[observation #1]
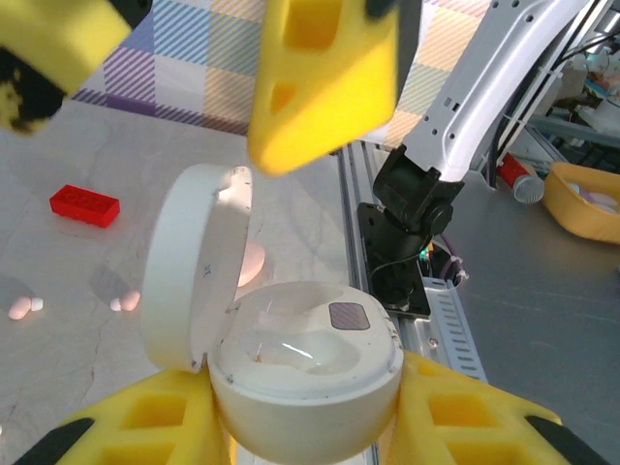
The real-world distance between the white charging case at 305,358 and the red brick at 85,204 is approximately 43.8 cm.
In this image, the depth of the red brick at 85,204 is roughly 42.5 cm.
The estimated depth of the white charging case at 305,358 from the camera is 6.7 cm.
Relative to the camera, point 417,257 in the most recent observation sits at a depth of 49.0 cm.
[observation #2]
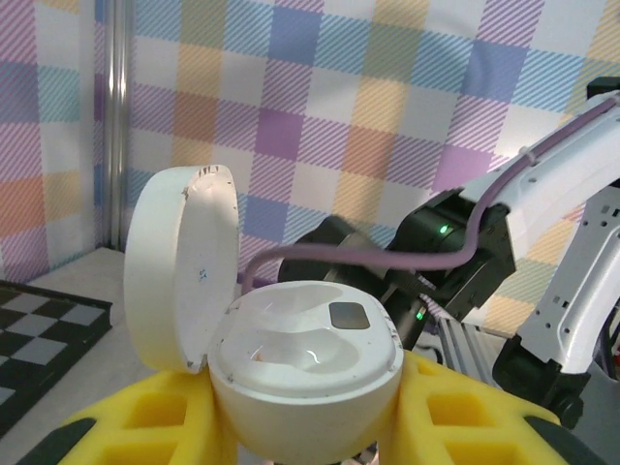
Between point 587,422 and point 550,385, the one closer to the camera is point 550,385.
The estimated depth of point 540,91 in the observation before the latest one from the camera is 63.7 cm.
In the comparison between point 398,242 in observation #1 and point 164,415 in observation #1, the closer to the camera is point 164,415 in observation #1.
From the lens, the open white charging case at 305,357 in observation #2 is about 6.7 cm away.
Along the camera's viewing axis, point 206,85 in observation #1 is 68.1 cm out.
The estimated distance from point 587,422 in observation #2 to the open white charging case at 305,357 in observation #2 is 69.9 cm.
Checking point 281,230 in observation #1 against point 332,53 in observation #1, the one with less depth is point 332,53 in observation #1.
